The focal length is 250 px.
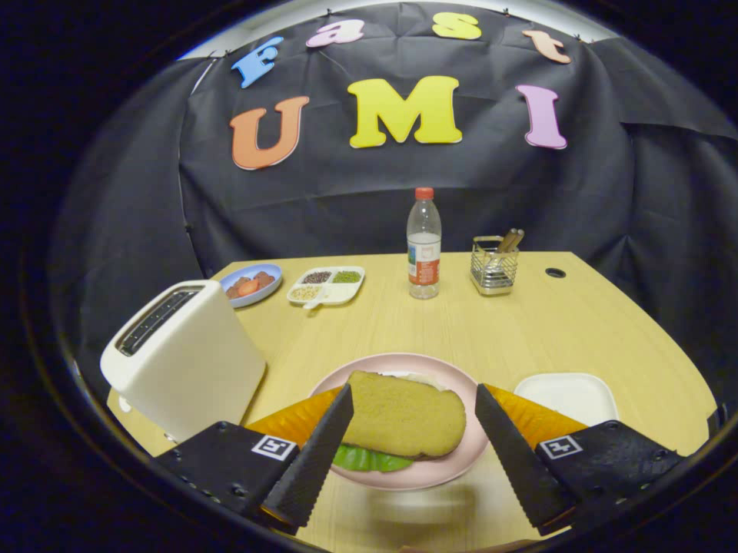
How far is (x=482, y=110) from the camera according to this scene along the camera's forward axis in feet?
1.854

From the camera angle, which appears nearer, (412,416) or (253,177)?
(412,416)

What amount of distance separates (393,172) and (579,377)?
2.560ft

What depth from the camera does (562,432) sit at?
57 mm

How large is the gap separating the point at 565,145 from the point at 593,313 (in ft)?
2.272

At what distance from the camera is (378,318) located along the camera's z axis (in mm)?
454

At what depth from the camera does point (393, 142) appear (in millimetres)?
684

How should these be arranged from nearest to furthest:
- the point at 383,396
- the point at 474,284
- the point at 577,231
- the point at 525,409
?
the point at 525,409 < the point at 383,396 < the point at 474,284 < the point at 577,231

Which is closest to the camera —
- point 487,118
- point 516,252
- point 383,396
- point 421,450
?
point 421,450

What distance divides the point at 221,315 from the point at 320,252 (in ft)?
2.093

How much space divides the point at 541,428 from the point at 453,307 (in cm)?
39.6

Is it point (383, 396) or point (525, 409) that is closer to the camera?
point (525, 409)

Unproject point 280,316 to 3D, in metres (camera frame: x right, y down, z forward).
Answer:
(-0.189, 0.091, 0.491)

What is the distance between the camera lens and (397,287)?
0.554 meters

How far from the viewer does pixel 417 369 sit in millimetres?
297

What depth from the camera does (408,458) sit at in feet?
0.561

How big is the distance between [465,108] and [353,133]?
0.380m

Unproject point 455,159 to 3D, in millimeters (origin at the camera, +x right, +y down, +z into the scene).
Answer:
(255, -437, 675)

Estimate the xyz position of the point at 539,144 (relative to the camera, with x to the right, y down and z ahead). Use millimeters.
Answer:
(533, -527, 565)

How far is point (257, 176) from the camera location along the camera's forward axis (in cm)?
75.6

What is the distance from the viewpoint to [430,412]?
206mm

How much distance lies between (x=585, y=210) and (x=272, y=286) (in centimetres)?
105.2
